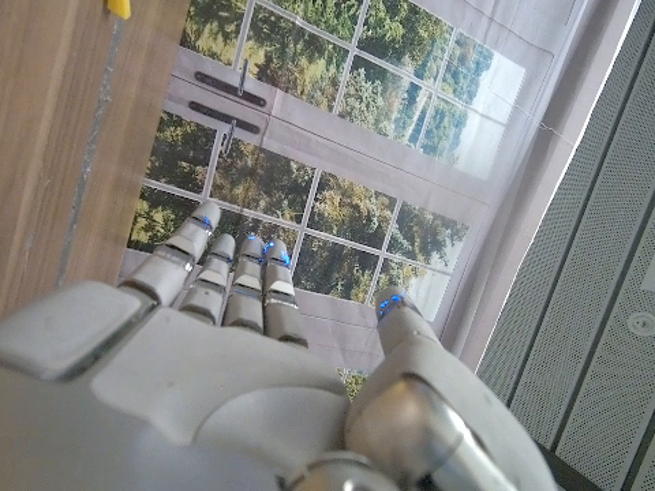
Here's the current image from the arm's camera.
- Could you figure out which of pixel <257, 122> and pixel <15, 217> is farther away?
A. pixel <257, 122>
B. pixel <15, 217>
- A.
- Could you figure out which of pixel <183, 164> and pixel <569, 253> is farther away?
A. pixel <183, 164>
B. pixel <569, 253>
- B.
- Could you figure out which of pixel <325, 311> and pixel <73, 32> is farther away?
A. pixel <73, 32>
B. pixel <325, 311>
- B.
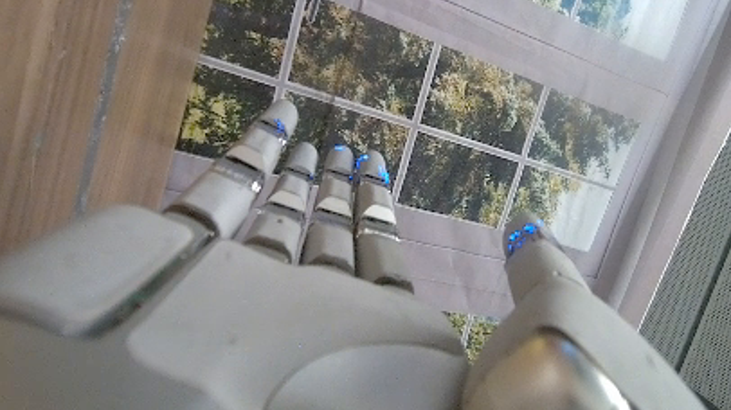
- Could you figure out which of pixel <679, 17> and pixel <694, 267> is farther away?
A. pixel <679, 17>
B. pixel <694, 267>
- B.
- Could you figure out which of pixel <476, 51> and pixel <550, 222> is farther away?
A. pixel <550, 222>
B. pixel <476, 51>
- A.
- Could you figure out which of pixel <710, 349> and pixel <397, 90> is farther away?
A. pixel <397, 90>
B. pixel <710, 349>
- B.
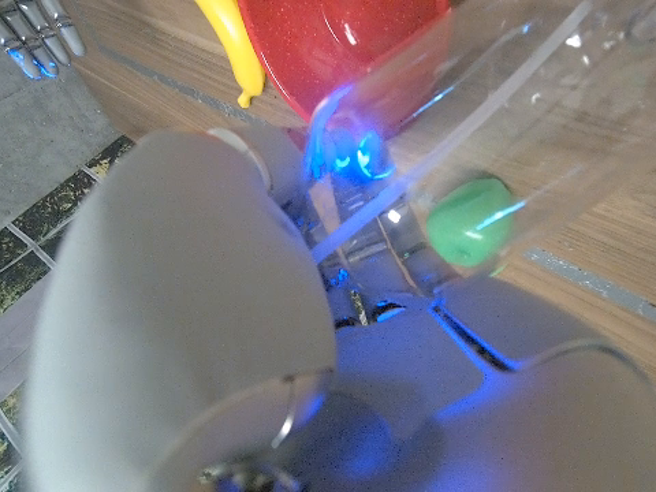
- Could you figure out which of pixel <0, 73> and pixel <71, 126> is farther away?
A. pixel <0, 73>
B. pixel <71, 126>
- B.
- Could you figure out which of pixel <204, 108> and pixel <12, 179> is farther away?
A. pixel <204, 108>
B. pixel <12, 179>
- B.
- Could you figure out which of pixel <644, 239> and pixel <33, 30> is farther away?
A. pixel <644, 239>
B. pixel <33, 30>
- B.
